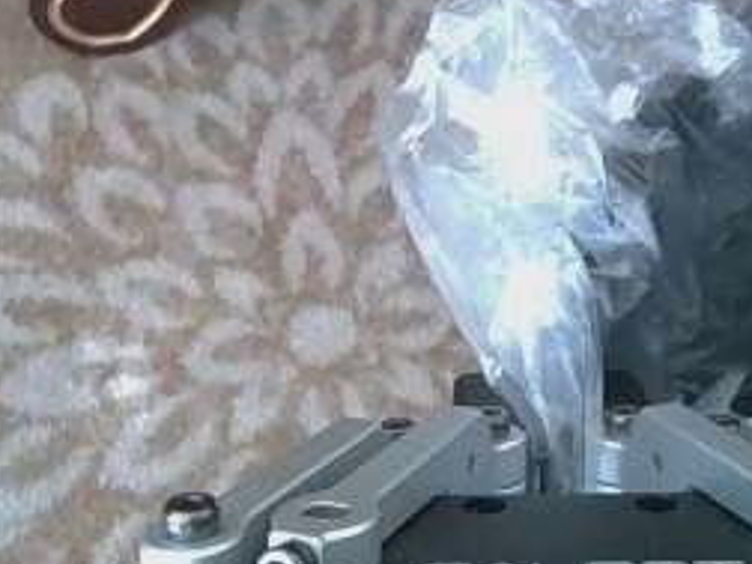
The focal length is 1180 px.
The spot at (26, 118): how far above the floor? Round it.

It's 0 inches up.

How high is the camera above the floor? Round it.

The camera is at 19 inches.

